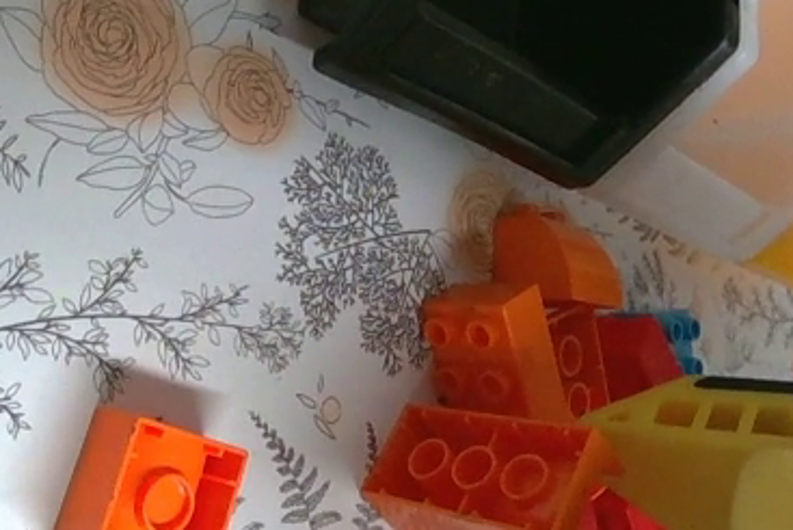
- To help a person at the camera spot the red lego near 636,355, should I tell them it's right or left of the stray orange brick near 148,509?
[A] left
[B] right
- B
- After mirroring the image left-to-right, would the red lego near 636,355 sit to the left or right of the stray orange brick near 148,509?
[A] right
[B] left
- B
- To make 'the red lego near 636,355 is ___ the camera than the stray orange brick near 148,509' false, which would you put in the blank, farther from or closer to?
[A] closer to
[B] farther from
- A
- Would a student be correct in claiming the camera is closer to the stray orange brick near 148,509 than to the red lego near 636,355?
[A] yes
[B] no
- A
